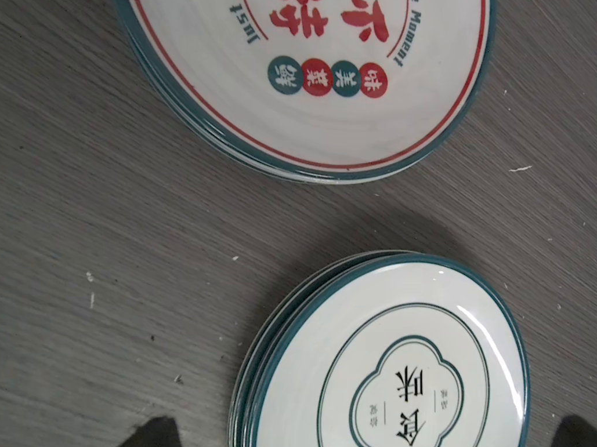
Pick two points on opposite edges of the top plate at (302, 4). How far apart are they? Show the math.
Physical size ≈ 18.4 cm
Opposite edges: (130, 33), (490, 33)
Size in the image = 490 - 130 = 360 px
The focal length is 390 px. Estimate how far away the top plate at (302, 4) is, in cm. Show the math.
Distance from the camera = focal length * physical size / size in the image = 390 * 18.4 / 360 = 19.9 cm
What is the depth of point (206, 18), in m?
0.176
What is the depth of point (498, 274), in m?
0.292
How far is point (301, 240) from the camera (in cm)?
23.2
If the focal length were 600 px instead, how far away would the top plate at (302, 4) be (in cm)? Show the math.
Distance from the camera = focal length * physical size / size in the image = 600 * 18.4 / 360 = 30.7 cm
